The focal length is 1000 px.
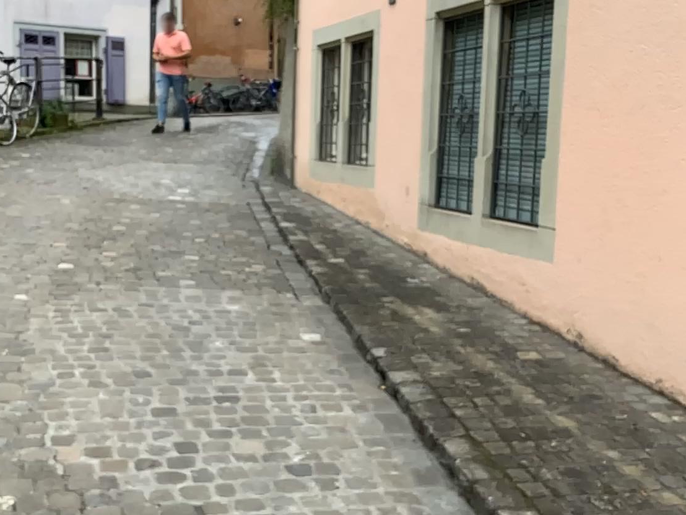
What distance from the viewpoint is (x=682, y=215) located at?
3.68 meters

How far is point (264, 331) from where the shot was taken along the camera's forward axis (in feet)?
15.2

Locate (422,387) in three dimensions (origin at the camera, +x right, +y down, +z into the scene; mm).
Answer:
(307, 502, 3901)

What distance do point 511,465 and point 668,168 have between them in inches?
52.0

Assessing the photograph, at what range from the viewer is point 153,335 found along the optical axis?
4.41m

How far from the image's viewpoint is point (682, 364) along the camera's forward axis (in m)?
3.68

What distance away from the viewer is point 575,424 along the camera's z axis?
353 cm

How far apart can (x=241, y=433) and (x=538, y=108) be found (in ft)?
7.47

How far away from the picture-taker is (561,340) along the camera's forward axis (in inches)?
178

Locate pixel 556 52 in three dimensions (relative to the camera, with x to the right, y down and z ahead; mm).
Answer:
(951, -912, 4491)

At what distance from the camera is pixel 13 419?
3.35 metres

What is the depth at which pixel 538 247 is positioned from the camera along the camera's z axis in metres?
4.73

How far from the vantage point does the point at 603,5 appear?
13.6 ft

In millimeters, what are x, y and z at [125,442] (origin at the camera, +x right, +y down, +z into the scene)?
(-716, 609, 3259)
